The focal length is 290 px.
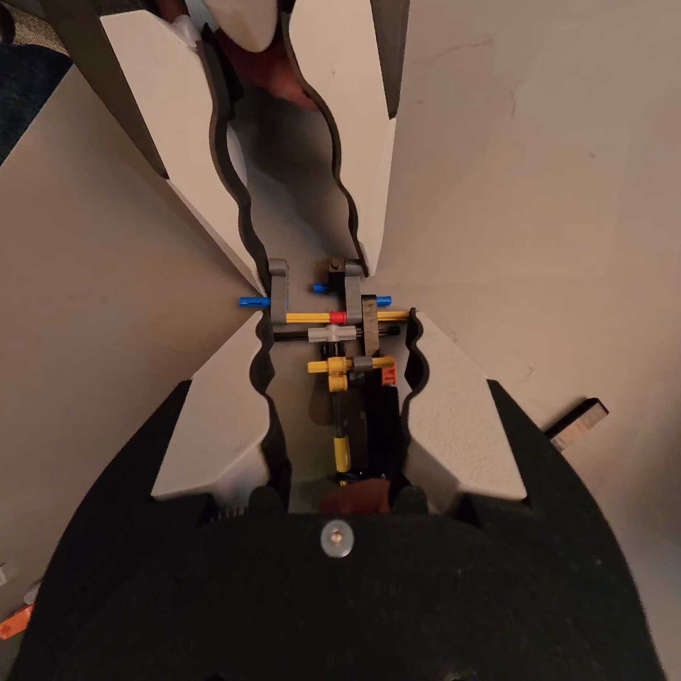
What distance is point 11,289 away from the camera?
0.15 metres

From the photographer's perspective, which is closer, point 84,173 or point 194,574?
point 194,574

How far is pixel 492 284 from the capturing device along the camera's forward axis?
155 millimetres

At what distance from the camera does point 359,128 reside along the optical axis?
0.326 ft

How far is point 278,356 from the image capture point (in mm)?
153

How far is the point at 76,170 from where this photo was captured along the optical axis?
16.0 cm

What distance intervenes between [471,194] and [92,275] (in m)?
0.21

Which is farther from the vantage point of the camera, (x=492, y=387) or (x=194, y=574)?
(x=492, y=387)

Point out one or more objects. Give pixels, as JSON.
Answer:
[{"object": "lego assembly", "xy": [341, 353]}]

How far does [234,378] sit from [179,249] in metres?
0.11

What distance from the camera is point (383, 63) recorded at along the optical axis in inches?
3.52

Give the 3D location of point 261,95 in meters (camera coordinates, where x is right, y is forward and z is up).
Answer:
(-0.045, 0.163, 0.140)

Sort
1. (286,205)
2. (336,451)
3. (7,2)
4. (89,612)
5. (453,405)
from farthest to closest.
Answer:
(7,2)
(286,205)
(336,451)
(453,405)
(89,612)

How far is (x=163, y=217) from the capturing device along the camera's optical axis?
158 millimetres

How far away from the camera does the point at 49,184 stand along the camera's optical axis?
15.9 centimetres

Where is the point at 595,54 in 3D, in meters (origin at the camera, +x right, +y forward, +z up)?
(0.146, 0.164, 0.164)

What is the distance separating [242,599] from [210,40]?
163mm
